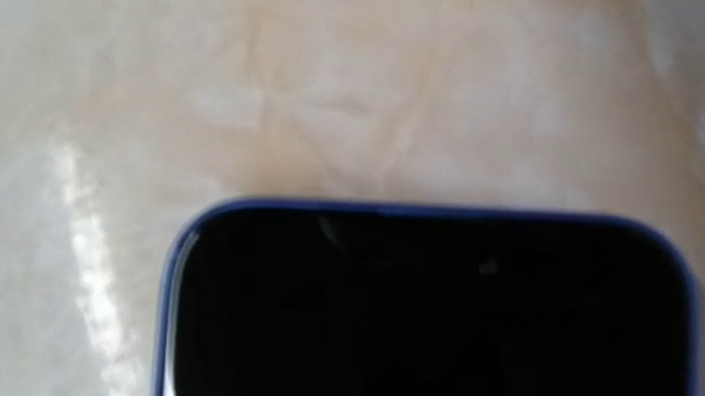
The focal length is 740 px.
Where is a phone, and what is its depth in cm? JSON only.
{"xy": [389, 377], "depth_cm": 9.8}
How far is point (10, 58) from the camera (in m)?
0.11
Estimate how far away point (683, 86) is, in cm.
10.9
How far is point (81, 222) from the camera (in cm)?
10.8
